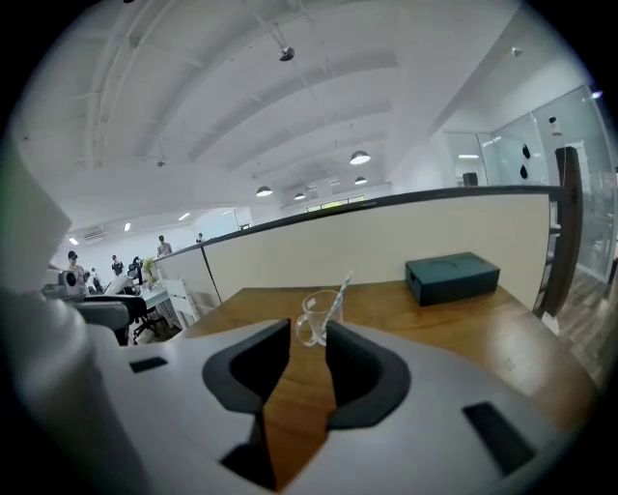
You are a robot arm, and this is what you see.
**Compare the depth of the cup and the surface at <421, 142>; which is closer to the camera?**
cup

**Please report the distance between the lens and the surface at <341, 175>. Measure in centimeters. Just the number.**
587

